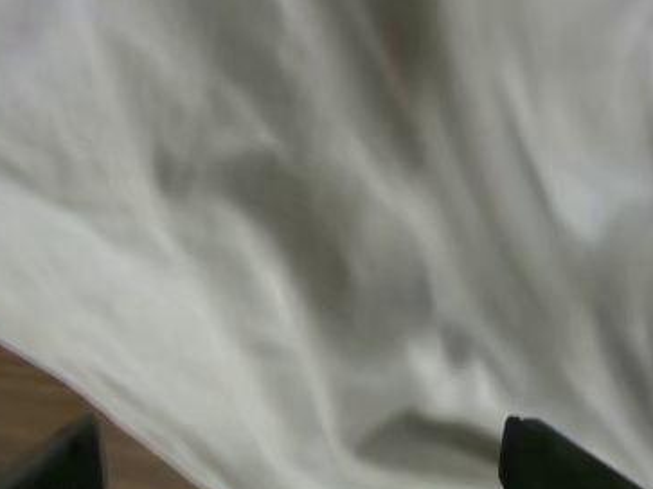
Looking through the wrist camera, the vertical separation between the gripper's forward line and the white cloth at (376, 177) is 0.035 meters up.
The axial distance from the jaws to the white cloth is 0.030 meters.
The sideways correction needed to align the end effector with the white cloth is 0.011 meters right.
